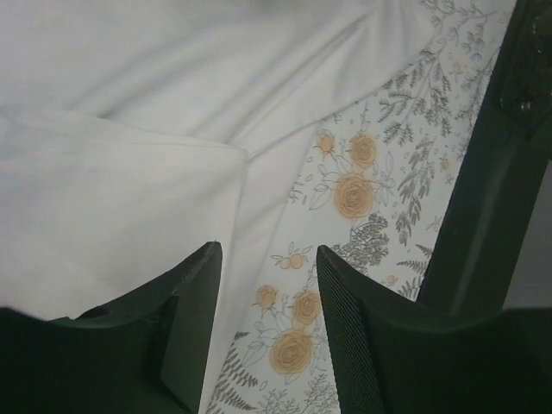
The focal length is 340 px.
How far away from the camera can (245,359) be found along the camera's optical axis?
0.278 metres

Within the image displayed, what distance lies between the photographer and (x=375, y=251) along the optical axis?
1.032 ft

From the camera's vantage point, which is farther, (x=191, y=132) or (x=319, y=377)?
(x=319, y=377)

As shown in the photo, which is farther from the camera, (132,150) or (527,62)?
(527,62)

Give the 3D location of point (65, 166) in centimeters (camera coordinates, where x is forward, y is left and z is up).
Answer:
(22.5, 13.6, 2.9)

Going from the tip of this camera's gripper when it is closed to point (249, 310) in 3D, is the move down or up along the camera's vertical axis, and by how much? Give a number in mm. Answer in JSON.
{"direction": "down", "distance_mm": 64}

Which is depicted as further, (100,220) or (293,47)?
(293,47)

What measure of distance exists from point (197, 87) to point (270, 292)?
17.1 cm

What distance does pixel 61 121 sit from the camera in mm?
222

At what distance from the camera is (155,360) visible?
0.225ft

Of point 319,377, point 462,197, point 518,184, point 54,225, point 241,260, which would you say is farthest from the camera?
point 518,184

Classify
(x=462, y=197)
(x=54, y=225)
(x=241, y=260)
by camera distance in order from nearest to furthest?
(x=54, y=225) < (x=241, y=260) < (x=462, y=197)

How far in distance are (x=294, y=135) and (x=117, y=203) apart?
0.146 meters

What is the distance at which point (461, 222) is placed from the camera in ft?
1.145

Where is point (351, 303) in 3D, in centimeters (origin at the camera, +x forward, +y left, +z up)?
(8.5, -2.1, -2.3)

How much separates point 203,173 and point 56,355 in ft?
0.720

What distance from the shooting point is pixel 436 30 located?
322mm

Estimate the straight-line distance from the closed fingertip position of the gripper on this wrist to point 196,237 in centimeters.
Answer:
12.1

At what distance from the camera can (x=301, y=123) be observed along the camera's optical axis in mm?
279

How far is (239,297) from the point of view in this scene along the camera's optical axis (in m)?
0.272

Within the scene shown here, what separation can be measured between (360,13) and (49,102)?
10.05 inches

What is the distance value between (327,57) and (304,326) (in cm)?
23.1

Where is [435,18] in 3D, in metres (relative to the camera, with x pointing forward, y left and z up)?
(0.321, -0.160, 0.184)

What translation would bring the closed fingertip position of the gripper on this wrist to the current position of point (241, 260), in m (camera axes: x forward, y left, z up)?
(0.121, 0.020, -0.023)

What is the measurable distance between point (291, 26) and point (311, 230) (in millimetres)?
168

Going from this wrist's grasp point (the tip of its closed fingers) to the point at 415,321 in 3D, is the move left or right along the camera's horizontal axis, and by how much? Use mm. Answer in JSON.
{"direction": "right", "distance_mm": 31}

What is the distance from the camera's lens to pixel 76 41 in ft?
0.727
